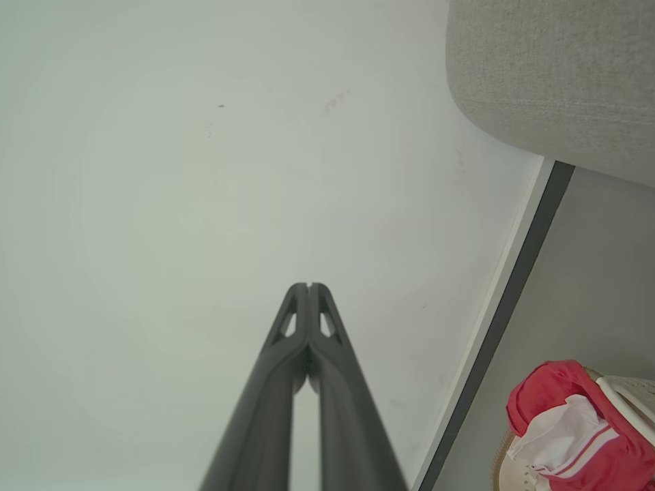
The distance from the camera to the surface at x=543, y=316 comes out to 62.8 cm.
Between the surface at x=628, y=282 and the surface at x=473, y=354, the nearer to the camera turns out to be the surface at x=628, y=282.
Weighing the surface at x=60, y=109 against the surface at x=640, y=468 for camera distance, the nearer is the surface at x=640, y=468.
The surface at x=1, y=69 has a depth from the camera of 43.9 cm.
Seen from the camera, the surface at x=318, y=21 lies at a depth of 47.3 cm.
